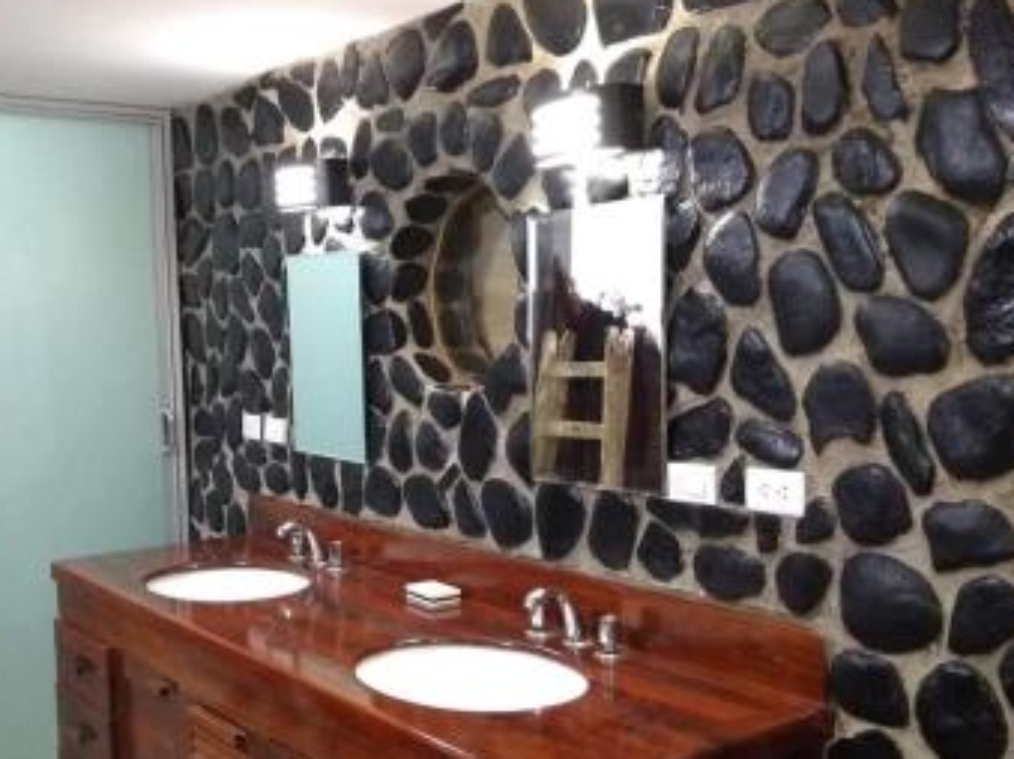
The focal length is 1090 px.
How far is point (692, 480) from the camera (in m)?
2.046
